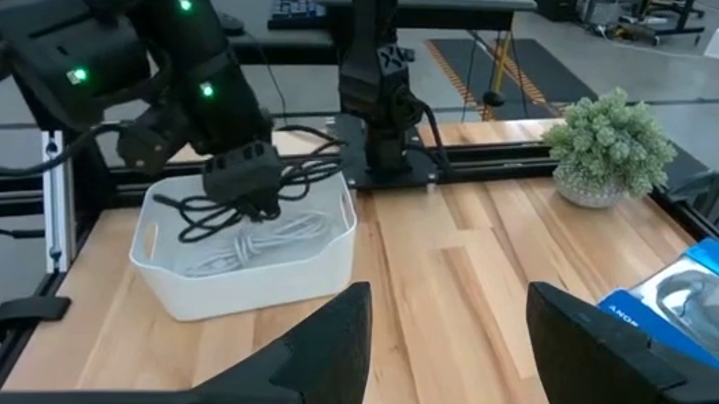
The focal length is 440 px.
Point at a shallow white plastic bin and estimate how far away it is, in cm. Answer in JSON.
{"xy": [300, 272], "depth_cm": 42.0}
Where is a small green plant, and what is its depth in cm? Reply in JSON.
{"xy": [613, 149], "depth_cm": 50.6}
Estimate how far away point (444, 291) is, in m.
0.466
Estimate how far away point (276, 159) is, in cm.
35.2
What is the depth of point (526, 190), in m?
0.623
